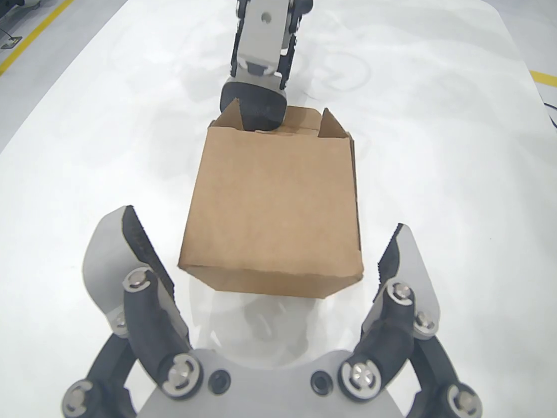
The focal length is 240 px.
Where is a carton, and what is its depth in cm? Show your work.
Pixel: (273, 205)
Edge pixels: (193, 193), (357, 206)
Size in pixels = √((357 - 193)² + (206 - 193)²) = 165 px
True size ≈ 7.9 cm
Depth = focal length · true size / size in pixels = 240 · 7.9 / 165 = 11.5 cm
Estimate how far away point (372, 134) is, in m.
0.241
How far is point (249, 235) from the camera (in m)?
0.105
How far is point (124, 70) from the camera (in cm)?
27.2
